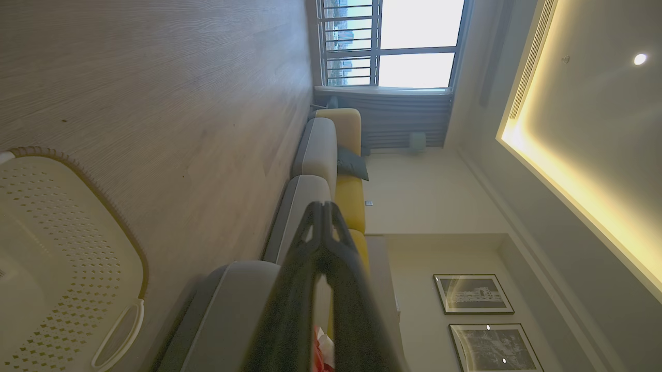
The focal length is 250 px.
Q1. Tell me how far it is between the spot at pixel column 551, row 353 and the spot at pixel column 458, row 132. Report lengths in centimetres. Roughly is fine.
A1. I get 335 centimetres.

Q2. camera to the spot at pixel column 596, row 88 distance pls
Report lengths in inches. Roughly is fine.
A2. Its depth is about 92 inches.

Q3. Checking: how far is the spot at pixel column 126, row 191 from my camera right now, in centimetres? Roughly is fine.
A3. Roughly 57 centimetres from the viewpoint.

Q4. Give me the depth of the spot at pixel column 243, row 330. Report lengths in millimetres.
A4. It's about 627 millimetres away.

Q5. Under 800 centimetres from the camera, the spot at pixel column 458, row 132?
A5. Yes

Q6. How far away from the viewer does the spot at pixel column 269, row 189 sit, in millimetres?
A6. Depth: 1645 millimetres.

